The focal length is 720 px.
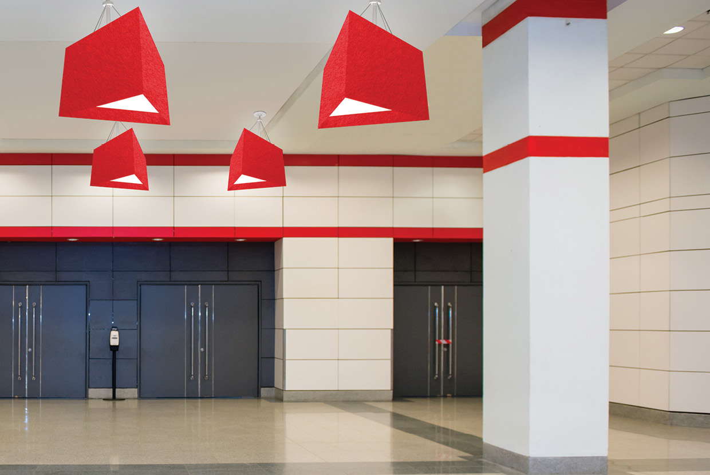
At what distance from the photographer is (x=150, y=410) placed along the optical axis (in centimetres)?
1184

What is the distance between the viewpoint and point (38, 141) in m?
12.3

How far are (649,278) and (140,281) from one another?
9063mm

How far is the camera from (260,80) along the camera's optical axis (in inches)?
350

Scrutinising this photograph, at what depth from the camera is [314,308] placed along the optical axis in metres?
13.1

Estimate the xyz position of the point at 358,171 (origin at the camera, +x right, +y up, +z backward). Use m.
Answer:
(0.07, 1.22, -13.38)

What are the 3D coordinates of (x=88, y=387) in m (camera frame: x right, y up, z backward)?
(-5.03, -2.84, -13.56)

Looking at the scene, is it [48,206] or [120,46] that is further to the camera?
[48,206]

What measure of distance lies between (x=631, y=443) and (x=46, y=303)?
1066 cm

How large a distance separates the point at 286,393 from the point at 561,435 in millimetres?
7454

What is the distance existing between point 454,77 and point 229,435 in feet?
17.1

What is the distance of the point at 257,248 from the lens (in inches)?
556

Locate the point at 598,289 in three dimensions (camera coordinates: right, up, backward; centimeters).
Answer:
(212, -46, -626)

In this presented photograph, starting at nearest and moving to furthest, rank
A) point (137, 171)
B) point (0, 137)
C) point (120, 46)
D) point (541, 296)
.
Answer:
point (120, 46) → point (541, 296) → point (137, 171) → point (0, 137)

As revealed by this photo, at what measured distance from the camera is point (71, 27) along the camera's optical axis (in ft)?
22.5

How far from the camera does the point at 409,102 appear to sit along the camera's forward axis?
5.52 m

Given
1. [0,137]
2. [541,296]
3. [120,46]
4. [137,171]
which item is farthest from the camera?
[0,137]

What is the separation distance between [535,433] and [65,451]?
5.00 meters

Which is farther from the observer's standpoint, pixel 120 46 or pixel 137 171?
pixel 137 171

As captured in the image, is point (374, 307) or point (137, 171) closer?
point (137, 171)

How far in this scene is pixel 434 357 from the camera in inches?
560

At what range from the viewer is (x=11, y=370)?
534 inches

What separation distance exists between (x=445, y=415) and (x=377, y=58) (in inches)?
284
